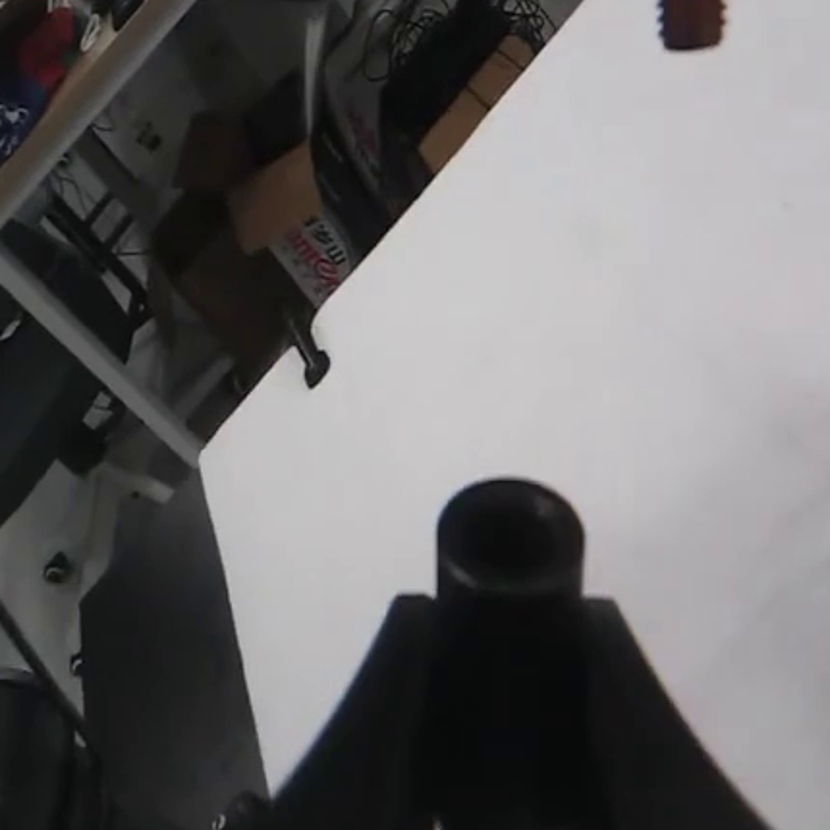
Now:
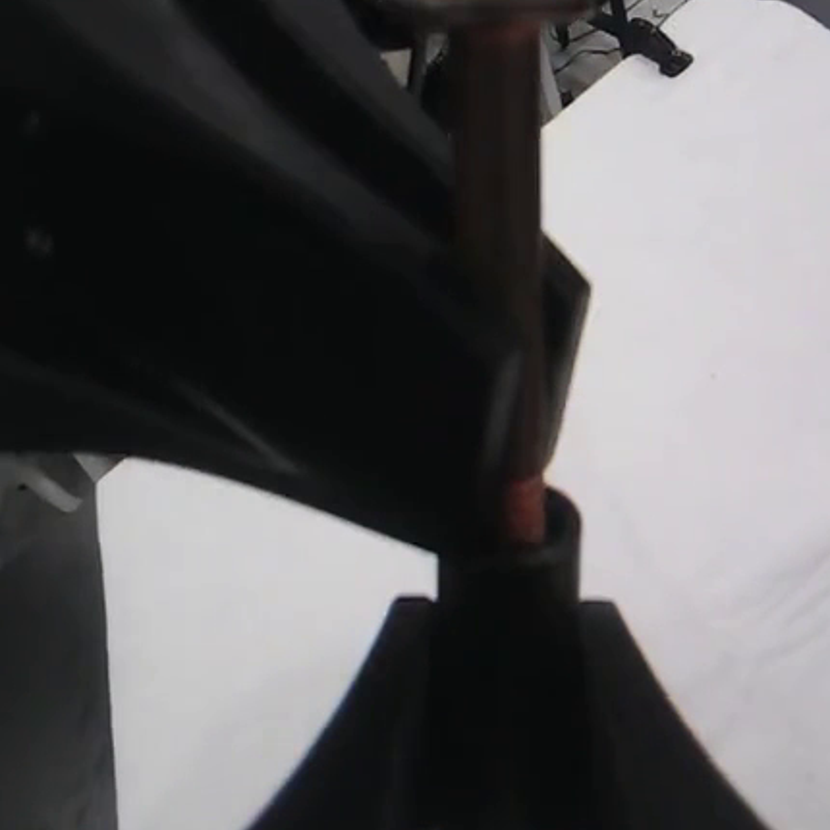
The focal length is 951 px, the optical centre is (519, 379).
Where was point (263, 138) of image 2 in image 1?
moved
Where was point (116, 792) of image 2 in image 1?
[259, 731]
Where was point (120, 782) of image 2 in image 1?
[261, 722]
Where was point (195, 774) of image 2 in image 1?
[330, 701]
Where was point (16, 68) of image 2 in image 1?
out of view
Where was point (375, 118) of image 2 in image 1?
moved
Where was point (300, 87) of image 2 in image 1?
moved
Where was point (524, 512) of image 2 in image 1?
moved
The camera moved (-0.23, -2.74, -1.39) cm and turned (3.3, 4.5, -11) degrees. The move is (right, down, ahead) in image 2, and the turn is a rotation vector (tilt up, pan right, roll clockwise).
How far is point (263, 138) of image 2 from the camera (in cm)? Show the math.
Same point in image 1: it moved, so can't triangulate
Depth by eye ~ 8.3 cm
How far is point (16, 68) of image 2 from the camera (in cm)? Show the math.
Same point in image 1: out of view, so can't triangulate
Depth by eye ~ 8.5 cm
